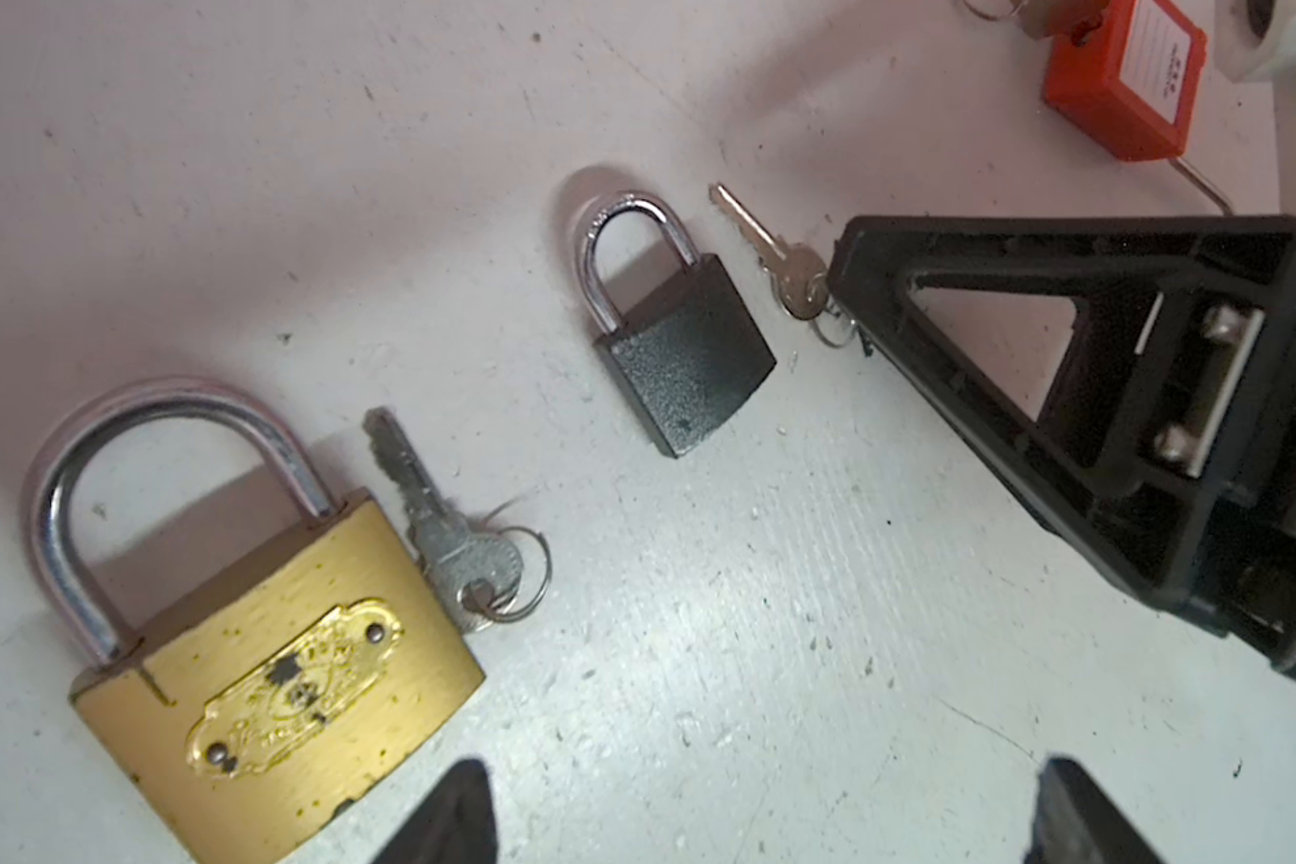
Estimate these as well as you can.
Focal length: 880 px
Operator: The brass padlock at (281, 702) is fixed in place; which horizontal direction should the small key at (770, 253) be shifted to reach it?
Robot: left
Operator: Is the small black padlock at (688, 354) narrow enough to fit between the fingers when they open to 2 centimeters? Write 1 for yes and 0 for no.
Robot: 0
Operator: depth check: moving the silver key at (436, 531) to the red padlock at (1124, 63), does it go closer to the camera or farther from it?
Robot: farther
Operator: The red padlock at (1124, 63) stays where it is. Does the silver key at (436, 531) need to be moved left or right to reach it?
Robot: right
